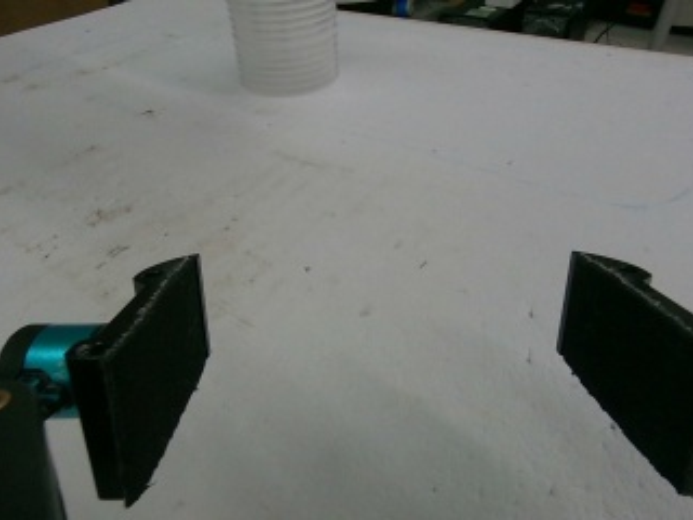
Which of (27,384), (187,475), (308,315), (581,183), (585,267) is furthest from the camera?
(581,183)

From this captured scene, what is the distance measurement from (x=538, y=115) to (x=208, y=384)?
230mm

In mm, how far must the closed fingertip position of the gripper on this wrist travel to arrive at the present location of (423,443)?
48

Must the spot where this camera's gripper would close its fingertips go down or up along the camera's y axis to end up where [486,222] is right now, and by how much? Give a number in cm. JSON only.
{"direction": "up", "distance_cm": 2.2}

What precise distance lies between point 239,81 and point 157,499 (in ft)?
0.95

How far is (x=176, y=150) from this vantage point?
10.27 inches

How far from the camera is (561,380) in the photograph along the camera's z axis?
0.14m

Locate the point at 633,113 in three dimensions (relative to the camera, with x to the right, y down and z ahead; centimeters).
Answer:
(16.0, -8.2, 26.6)

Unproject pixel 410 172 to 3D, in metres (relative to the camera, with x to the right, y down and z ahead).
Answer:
(0.031, -0.043, 0.230)

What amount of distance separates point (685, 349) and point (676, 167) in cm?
19.4

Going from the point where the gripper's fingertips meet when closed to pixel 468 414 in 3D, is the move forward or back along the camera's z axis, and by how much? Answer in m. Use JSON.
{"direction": "forward", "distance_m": 0.021}

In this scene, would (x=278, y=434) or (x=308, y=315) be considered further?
(x=308, y=315)

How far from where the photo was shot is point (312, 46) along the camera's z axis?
0.971 ft

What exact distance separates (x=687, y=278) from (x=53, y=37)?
21.58 inches

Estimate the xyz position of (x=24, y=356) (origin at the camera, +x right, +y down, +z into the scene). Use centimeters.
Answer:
(-4.9, 1.5, 7.0)

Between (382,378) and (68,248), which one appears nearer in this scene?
(382,378)

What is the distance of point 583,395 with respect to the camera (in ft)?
0.45

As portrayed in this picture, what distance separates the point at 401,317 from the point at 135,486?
106 millimetres

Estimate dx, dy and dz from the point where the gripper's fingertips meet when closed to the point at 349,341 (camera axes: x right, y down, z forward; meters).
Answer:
(-0.005, 0.020, 0.042)

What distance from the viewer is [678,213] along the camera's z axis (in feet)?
0.65

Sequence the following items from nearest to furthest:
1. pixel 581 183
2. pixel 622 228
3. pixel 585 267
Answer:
pixel 585 267 < pixel 622 228 < pixel 581 183

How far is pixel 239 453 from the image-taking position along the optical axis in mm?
127

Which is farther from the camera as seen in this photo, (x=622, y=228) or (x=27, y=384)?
(x=622, y=228)

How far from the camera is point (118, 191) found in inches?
9.11

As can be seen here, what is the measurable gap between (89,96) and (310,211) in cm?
22.8

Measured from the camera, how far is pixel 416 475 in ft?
0.40

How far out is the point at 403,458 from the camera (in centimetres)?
12.4
